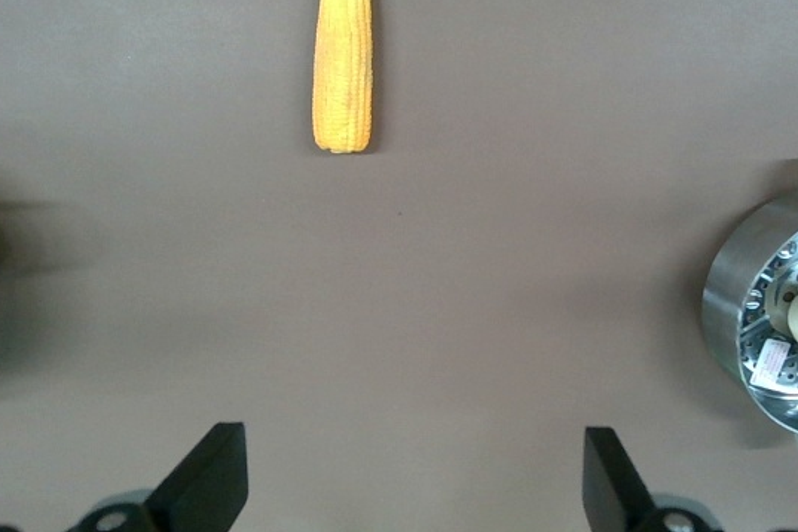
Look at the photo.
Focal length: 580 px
From the current fingertip position, the corn is reached by moving 82 mm to the left, 191 mm up and 341 mm forward.
